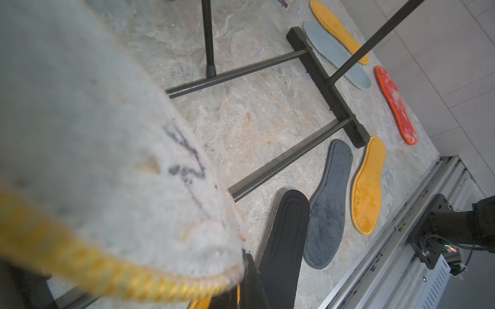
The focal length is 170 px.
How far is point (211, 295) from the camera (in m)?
0.07
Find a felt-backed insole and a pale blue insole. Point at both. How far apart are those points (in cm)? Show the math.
Felt-backed insole: pixel (327, 202), depth ≈ 32.9 cm
Pale blue insole: pixel (329, 47), depth ≈ 49.2 cm
Difference across the image ≈ 38.8 cm
Depth difference = 49.2 - 32.9 = 16.3 cm
Total distance = √(difference across the image² + depth difference²) = √(38.8² + 16.3²) = 42.1 cm
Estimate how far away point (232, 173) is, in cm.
28.3
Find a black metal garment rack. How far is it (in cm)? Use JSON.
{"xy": [337, 106], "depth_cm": 41.4}
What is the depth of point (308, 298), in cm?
27.2
